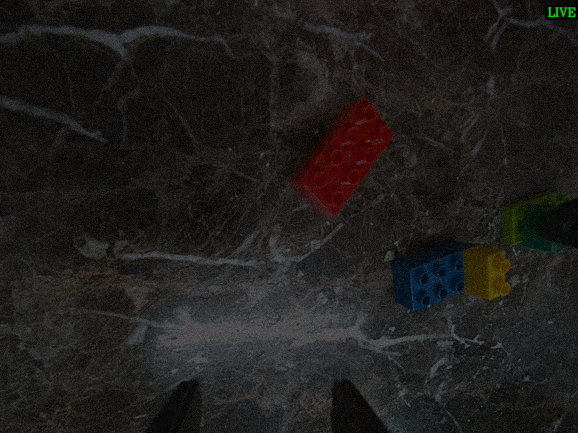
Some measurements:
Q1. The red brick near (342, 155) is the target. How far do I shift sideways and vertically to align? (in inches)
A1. right: 1.8 and up: 2.2

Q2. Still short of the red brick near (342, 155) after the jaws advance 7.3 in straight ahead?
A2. no

